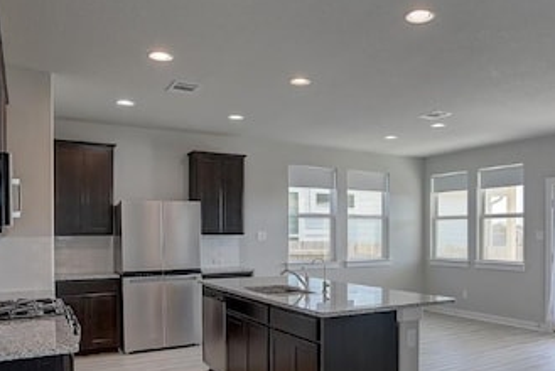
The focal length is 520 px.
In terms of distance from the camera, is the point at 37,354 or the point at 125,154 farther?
the point at 125,154

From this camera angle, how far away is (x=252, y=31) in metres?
3.58

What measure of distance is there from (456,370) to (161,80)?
3.88 meters

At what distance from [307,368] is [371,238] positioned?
5611 mm

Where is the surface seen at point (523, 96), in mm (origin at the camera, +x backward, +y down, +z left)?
(-4935, -862, -2419)

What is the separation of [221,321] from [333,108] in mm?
2531

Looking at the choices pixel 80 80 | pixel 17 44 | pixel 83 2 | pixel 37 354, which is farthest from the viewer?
pixel 80 80

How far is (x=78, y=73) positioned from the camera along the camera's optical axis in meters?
4.64

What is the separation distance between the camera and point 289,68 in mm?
4333

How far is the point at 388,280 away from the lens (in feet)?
28.2

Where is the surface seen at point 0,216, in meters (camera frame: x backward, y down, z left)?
(-2.63, 0.16, 1.30)

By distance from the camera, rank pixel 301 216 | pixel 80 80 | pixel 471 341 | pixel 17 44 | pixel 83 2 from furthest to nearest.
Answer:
pixel 301 216, pixel 471 341, pixel 80 80, pixel 17 44, pixel 83 2

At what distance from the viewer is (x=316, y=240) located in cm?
804

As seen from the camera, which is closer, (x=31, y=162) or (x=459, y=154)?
(x=31, y=162)

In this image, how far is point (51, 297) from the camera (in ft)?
13.2

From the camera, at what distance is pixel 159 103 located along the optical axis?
5.66 meters

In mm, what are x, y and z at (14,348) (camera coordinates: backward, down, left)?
(-2173, 669, 1056)

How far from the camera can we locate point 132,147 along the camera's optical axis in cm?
684

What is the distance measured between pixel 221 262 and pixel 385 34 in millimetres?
4398

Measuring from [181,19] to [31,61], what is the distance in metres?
1.59

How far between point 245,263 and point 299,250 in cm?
94

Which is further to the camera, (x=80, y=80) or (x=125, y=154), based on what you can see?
(x=125, y=154)

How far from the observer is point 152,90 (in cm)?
513
